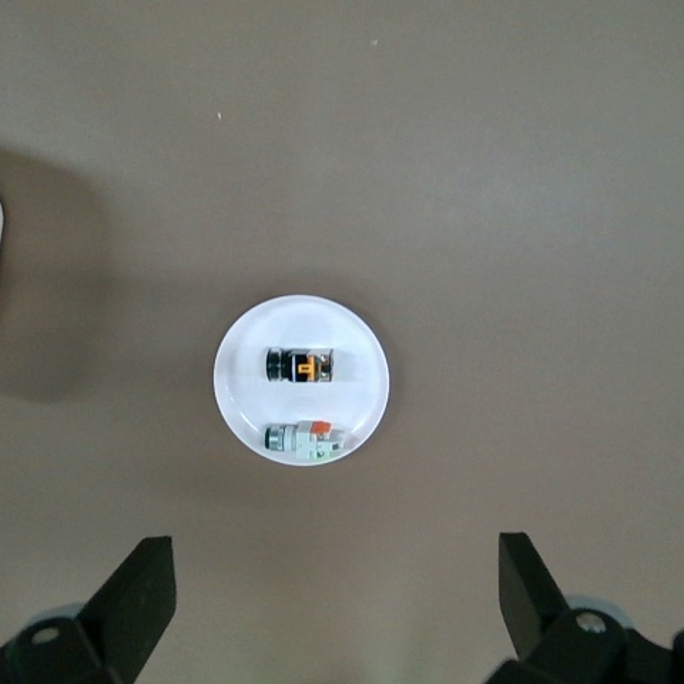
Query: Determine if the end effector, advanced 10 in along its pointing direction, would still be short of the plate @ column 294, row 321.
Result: yes
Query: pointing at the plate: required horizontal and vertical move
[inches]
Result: left 2.6 in / up 1.4 in
